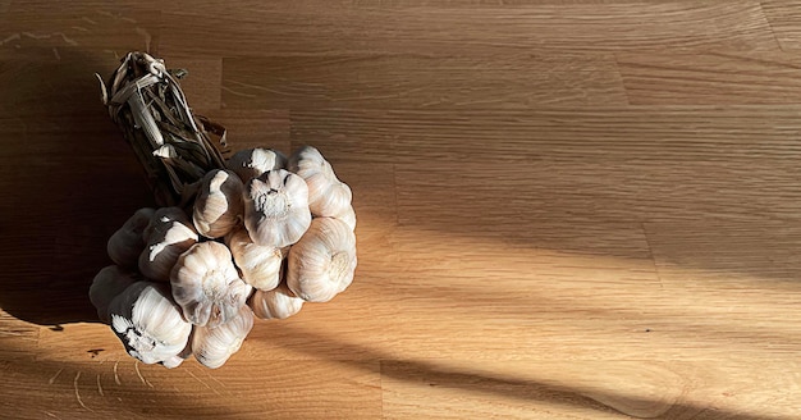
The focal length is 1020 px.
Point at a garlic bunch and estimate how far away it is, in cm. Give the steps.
Position in the image: (228, 258)
Edge pixels: (110, 324), (348, 188)
Size in pixels = √((348 − 110)² + (324 − 188)²) = 274 px
Real size ≈ 17.0 cm
Depth = focal length × real size ÷ size in pixels = 1020 × 17.0 ÷ 274 = 63.3 cm
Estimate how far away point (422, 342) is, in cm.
70.4
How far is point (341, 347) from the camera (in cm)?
70.1
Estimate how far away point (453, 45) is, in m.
0.87
